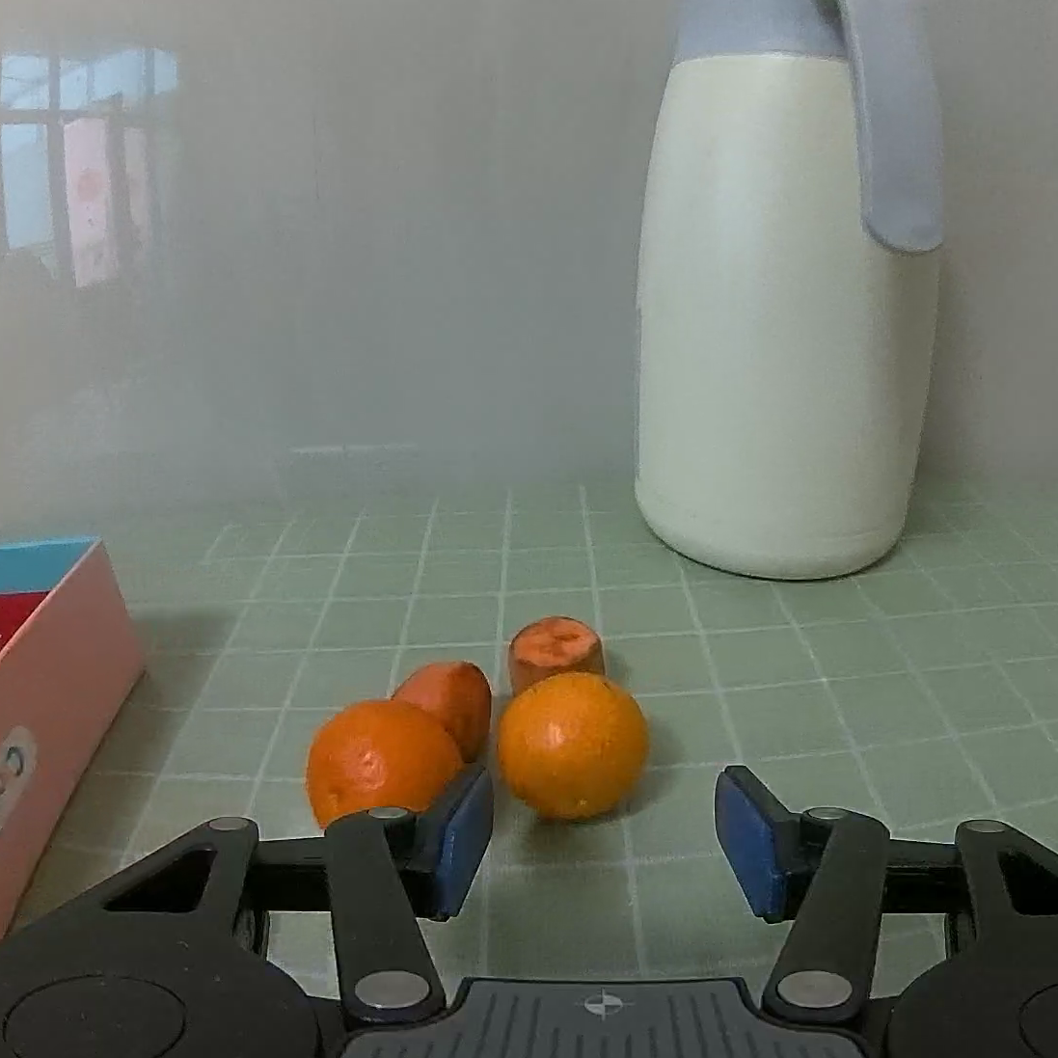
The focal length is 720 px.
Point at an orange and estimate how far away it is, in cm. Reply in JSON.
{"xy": [575, 736], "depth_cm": 17.2}
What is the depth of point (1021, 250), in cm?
33.3
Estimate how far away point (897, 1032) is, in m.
0.053
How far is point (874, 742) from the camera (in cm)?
21.2
